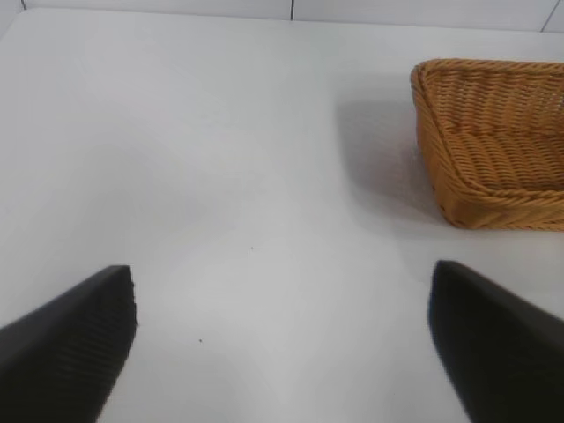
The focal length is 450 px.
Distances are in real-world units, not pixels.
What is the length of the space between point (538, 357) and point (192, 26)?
66.3cm

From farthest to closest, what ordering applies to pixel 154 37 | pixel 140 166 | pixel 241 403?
1. pixel 154 37
2. pixel 140 166
3. pixel 241 403

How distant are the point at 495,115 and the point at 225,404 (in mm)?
419

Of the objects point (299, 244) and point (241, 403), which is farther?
point (299, 244)

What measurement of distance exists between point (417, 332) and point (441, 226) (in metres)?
0.12

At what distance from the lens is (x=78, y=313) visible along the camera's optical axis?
0.301ft

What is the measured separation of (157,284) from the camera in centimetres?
39.4

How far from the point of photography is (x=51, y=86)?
1.801ft

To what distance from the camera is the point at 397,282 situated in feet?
1.35

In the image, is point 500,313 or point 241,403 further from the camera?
point 241,403

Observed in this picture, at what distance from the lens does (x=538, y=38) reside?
701mm

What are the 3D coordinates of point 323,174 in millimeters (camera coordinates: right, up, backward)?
(39, 28, -493)

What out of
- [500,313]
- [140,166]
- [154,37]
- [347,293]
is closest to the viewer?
[500,313]

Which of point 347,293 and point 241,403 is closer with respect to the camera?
point 241,403

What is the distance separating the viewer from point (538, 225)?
0.44m

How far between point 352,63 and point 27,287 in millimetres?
468

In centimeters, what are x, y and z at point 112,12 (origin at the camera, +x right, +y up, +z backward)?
(-25.1, 26.8, -65.8)

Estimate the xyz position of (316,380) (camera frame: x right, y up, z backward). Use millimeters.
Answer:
(22, -139, -351)

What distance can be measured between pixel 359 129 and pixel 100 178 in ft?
0.96

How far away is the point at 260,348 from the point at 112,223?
0.19m

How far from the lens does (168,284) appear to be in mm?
395

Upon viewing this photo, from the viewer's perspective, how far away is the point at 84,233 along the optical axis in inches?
16.62

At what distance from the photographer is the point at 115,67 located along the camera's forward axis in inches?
22.88
